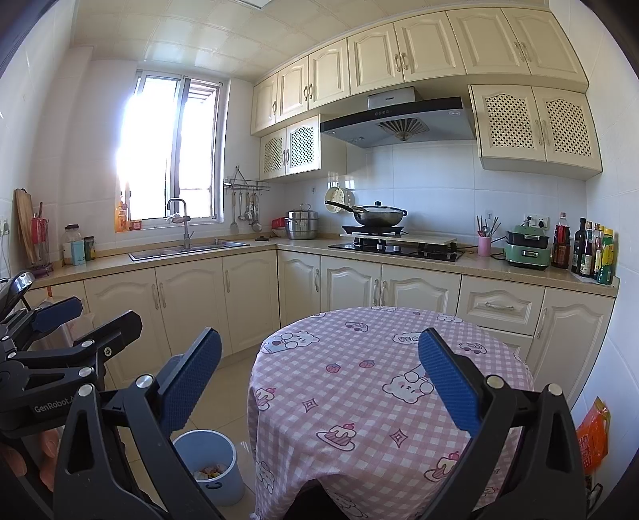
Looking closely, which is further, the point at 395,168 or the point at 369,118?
the point at 395,168

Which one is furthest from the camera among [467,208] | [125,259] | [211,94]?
[211,94]

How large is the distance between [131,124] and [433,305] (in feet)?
7.91

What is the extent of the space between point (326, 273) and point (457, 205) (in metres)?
0.96

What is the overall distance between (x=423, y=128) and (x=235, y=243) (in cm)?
155.3

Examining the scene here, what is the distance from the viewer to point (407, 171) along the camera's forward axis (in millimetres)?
1585

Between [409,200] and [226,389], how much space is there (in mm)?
1712

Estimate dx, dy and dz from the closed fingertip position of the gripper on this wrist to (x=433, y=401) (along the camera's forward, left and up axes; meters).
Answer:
(0.182, -0.180, -0.186)

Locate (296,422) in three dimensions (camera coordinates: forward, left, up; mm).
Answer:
(292, 31, -227)

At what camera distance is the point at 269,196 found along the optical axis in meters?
2.29

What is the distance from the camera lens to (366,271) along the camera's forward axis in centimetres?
126.9

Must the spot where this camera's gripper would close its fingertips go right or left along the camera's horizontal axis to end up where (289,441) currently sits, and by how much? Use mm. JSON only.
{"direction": "left", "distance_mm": 40}

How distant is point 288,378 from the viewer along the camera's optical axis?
15.70 inches

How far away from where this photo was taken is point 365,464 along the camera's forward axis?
21.3 centimetres

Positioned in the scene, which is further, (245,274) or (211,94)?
(211,94)

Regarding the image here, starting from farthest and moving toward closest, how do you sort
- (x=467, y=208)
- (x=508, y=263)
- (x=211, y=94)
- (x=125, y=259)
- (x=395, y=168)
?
(x=211, y=94)
(x=395, y=168)
(x=467, y=208)
(x=125, y=259)
(x=508, y=263)

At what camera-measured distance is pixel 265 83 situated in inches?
72.22

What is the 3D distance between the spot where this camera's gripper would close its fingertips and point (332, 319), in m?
0.55

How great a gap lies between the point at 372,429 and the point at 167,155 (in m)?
2.16

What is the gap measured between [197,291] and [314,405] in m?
1.20

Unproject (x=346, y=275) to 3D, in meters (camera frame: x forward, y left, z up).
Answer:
(1.358, -0.155, -0.085)

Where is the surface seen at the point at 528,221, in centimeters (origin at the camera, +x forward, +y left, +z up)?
(101.3, -119.2, 21.9)

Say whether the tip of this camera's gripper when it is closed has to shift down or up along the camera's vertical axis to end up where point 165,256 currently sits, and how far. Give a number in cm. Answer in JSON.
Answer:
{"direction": "up", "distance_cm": 6.0}

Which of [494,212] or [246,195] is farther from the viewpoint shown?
[246,195]

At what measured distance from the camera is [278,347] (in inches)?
19.90

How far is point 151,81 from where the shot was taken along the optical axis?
1.30m

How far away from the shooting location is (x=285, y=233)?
7.187 feet
